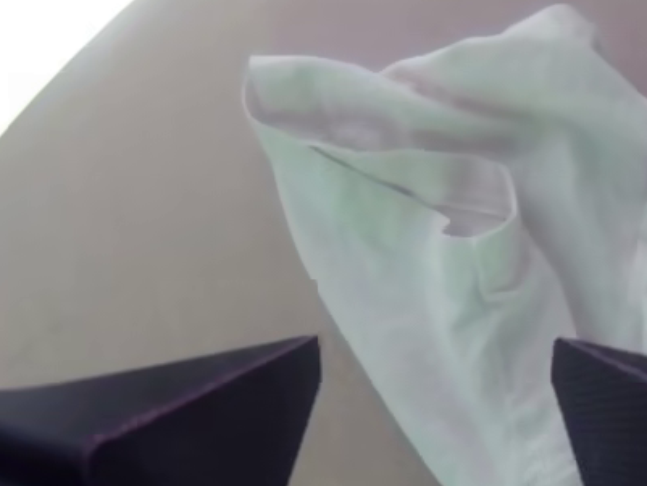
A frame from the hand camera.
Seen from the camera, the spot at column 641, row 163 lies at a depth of 17.3 centimetres.
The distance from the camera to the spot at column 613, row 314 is 17.1 centimetres.
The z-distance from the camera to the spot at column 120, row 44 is 30.4 centimetres.
